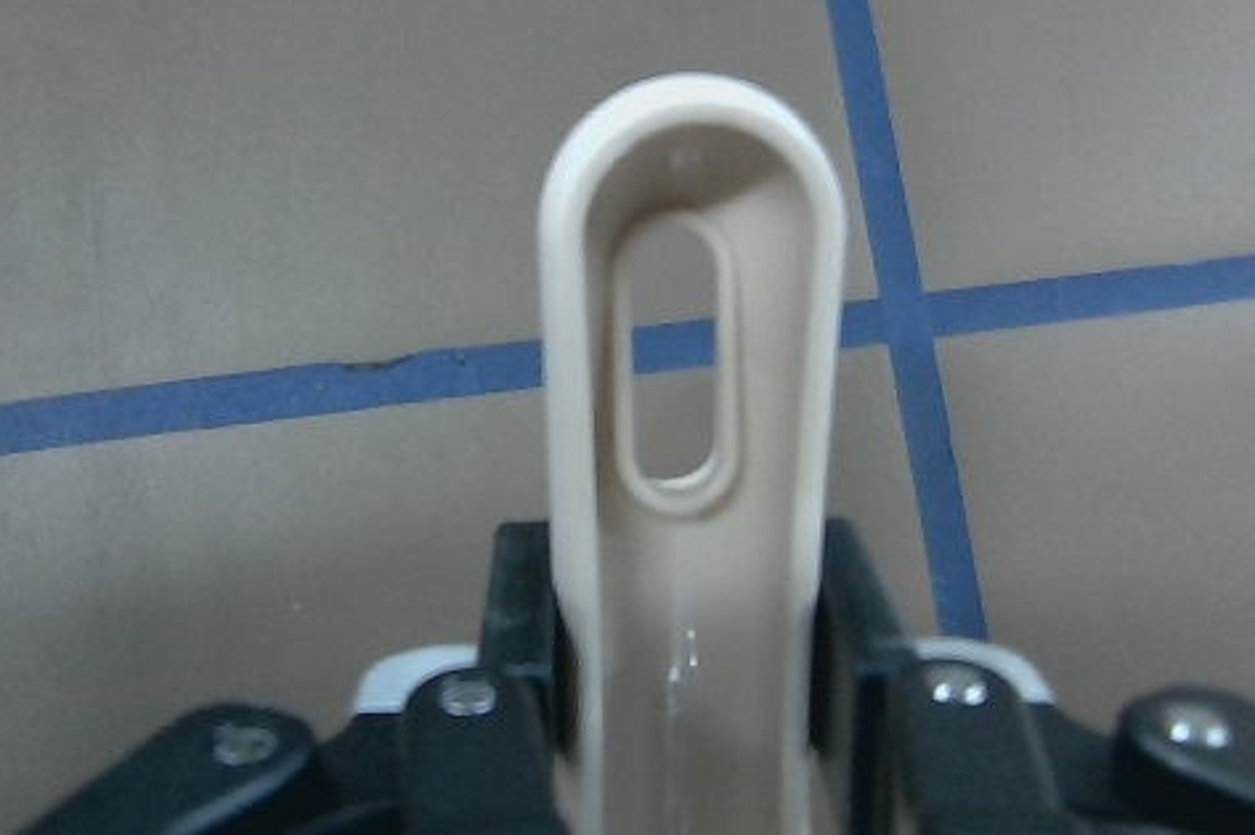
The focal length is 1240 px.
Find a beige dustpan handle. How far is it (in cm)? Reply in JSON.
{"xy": [685, 576], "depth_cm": 15.5}
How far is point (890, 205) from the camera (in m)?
0.264
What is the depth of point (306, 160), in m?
0.254
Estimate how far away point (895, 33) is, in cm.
27.1
